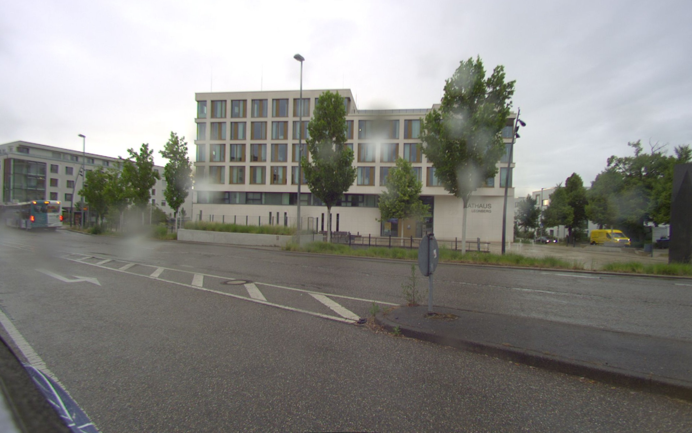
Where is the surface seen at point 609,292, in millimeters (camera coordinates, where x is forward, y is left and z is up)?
(7306, -5460, -1528)

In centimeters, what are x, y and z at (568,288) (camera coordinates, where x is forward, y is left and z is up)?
(804, -509, -160)

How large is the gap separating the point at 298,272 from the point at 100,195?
2863 centimetres

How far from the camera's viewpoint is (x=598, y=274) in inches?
423

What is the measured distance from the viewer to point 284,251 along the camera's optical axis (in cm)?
1776

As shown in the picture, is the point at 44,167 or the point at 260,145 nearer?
the point at 260,145

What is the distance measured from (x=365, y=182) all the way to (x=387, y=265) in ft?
131

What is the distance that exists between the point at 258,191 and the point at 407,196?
104 feet

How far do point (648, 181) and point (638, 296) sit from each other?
56.0m

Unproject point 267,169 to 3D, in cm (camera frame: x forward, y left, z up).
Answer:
(5353, 1089, 659)

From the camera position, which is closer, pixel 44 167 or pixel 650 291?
pixel 650 291

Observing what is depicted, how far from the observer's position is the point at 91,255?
51.5 ft

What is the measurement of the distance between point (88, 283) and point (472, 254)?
11.4 metres

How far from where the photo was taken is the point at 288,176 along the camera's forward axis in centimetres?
5304

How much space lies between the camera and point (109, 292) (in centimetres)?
772

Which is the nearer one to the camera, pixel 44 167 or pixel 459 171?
pixel 459 171

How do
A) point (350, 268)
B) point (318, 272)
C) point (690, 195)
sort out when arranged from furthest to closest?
point (690, 195), point (350, 268), point (318, 272)

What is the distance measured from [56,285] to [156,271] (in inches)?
104

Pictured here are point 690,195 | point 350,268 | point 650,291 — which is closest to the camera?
point 650,291

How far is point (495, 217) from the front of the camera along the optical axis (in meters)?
49.2

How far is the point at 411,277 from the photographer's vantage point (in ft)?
32.3

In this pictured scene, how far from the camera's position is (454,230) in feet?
167

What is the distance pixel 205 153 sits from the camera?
180ft
